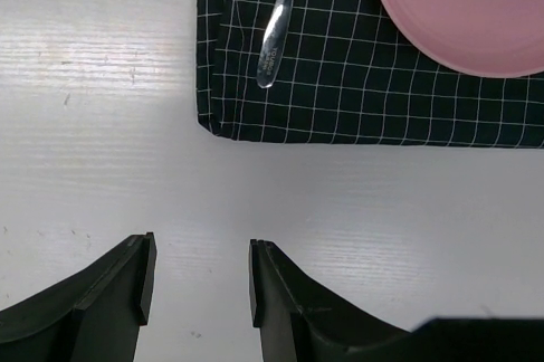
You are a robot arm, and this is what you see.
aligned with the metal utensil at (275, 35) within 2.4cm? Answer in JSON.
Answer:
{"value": false}
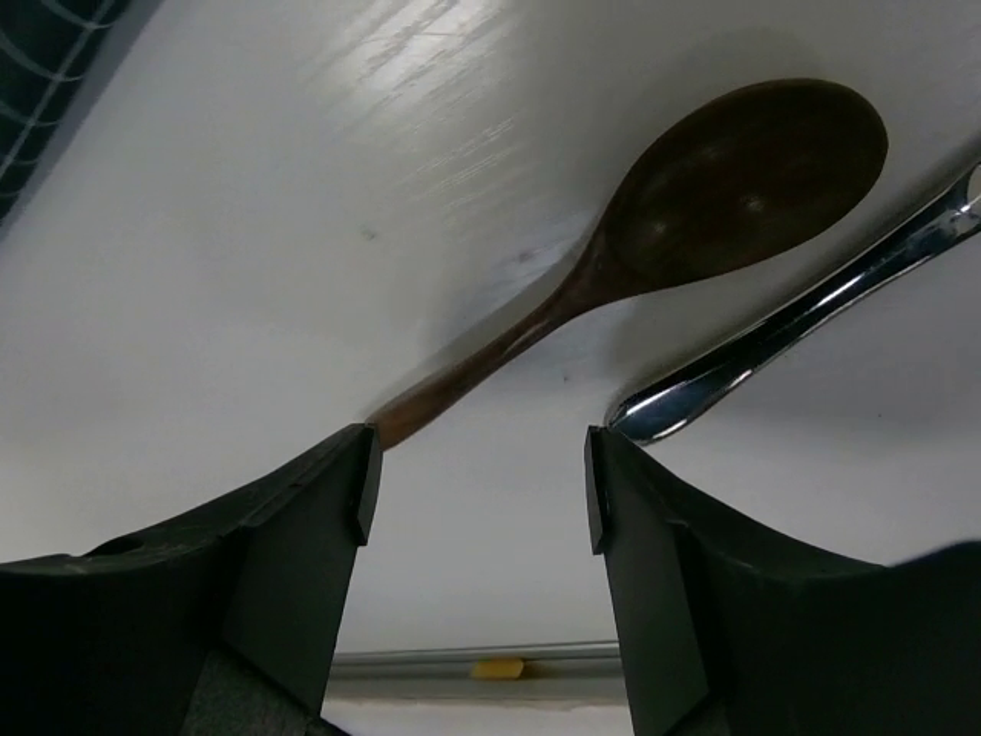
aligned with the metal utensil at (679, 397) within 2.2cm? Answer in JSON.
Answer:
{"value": false}
